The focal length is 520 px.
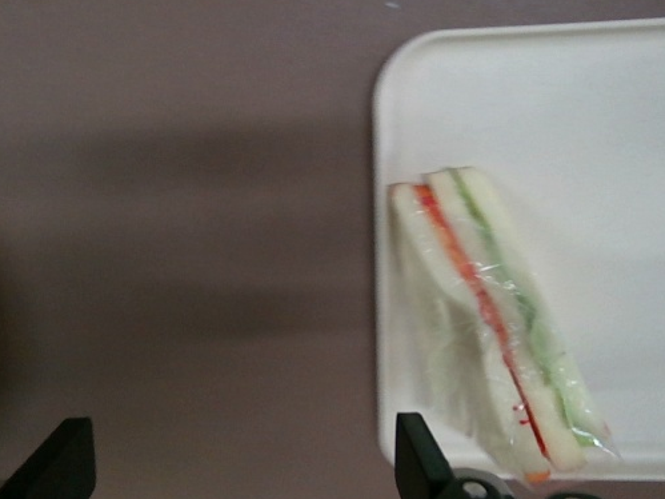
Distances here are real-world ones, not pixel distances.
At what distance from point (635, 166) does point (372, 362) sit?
0.18 metres

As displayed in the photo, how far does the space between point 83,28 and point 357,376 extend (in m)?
0.25

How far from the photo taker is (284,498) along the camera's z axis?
36.1 centimetres

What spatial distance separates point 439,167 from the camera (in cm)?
28.1

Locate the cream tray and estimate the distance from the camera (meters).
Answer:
[635, 120], 0.269 meters

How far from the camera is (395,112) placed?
27.2 centimetres

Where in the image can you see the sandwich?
(489, 320)

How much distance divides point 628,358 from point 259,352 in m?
0.22

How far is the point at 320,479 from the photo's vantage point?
0.35m

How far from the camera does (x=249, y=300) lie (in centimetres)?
31.3

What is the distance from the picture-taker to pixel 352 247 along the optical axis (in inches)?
11.76

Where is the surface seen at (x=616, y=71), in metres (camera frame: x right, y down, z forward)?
(0.143, -0.090, 0.262)

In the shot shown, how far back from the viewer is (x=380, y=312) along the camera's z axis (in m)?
0.31

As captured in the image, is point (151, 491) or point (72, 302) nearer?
point (72, 302)

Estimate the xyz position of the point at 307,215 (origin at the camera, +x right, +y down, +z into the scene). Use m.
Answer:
(-0.015, -0.019, 0.294)

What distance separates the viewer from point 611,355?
312mm

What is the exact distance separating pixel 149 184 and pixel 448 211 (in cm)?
16.7

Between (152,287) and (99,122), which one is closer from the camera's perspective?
(99,122)

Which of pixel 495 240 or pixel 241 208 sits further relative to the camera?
pixel 241 208
